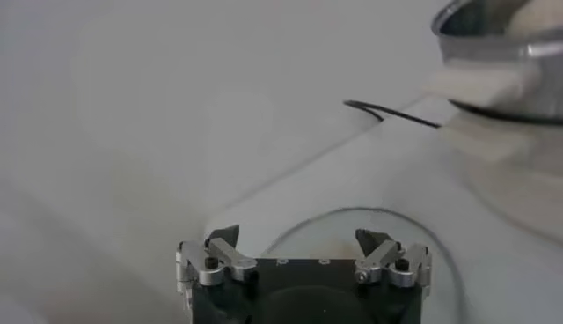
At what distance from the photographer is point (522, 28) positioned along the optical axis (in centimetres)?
31.9

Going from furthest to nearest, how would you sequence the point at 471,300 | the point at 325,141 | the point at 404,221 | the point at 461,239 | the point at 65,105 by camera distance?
the point at 325,141 → the point at 65,105 → the point at 404,221 → the point at 461,239 → the point at 471,300

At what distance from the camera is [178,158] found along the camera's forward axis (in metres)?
0.574

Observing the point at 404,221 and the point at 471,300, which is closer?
the point at 471,300

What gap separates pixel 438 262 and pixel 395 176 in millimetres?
180

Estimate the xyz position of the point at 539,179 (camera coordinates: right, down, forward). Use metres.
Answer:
(0.227, 0.011, 0.253)

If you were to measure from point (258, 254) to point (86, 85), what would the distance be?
0.402 m

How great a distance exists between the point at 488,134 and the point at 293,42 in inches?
15.33

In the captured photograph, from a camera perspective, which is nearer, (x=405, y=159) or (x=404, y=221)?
(x=404, y=221)

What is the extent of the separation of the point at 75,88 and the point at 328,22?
0.463 metres

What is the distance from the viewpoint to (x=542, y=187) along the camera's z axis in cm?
25.6

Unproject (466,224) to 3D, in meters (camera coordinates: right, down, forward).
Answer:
(0.217, 0.067, 0.337)

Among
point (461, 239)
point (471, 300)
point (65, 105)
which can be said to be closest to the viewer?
point (471, 300)

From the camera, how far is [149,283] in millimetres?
651

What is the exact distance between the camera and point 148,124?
1.762ft

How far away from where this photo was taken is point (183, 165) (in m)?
0.581

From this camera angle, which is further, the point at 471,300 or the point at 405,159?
the point at 405,159

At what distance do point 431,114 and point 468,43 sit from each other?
36.6cm

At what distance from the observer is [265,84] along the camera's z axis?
22.08 inches

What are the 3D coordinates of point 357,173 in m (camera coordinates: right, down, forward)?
(0.137, 0.013, 0.524)

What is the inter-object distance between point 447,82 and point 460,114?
0.059m

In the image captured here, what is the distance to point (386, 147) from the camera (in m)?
0.552

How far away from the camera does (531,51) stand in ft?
0.666
